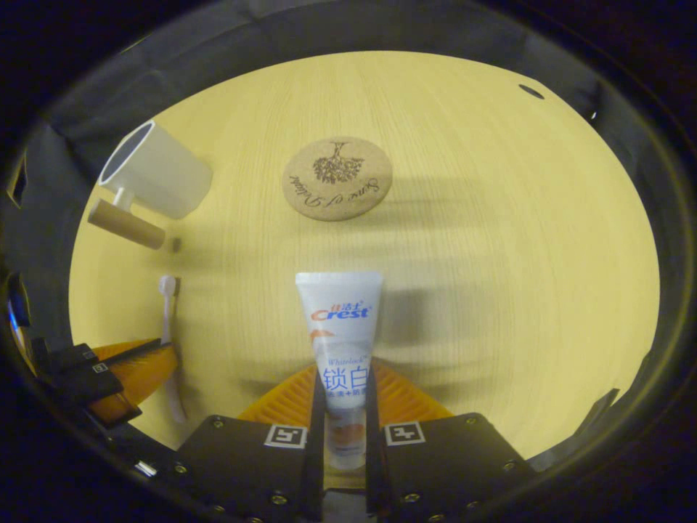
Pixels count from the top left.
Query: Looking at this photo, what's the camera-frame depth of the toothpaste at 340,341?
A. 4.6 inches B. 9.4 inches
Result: A.
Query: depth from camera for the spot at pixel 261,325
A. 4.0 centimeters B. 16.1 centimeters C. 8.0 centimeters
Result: B.
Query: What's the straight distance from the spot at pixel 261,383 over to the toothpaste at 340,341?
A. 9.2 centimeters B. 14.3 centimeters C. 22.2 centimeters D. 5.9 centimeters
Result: A.
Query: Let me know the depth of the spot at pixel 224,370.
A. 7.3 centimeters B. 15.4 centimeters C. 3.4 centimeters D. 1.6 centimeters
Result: B.
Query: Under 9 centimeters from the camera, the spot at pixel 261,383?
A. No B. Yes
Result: A.
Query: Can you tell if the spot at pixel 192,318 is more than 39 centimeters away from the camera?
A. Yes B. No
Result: B.
